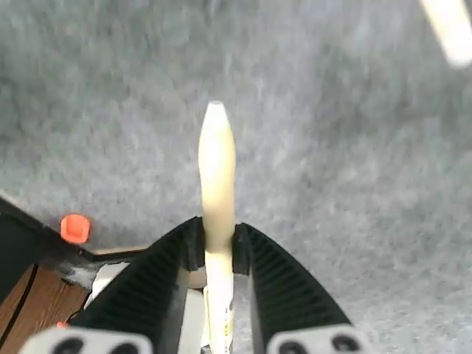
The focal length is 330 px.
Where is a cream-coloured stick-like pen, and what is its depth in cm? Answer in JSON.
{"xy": [217, 155], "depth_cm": 11.3}
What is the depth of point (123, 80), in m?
0.174
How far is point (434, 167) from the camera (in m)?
0.188
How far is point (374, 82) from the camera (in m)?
0.163
